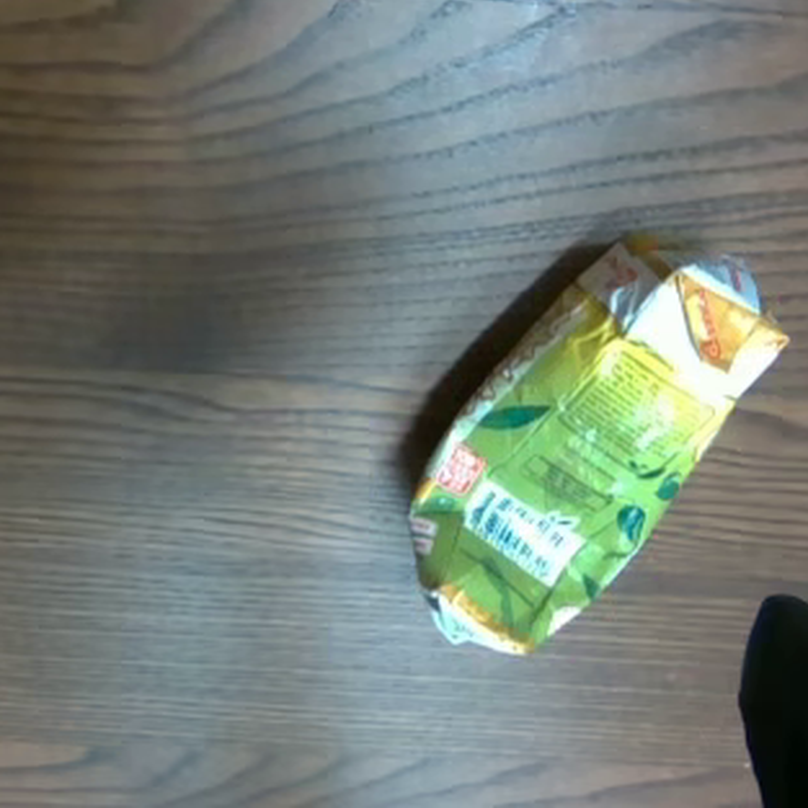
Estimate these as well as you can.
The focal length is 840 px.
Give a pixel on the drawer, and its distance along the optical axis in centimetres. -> Not in frame
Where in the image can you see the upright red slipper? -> Can't see any upright red slipper
Determine whether the green packet located at (x=597, y=447) is narrower than 10 cm. -> Yep
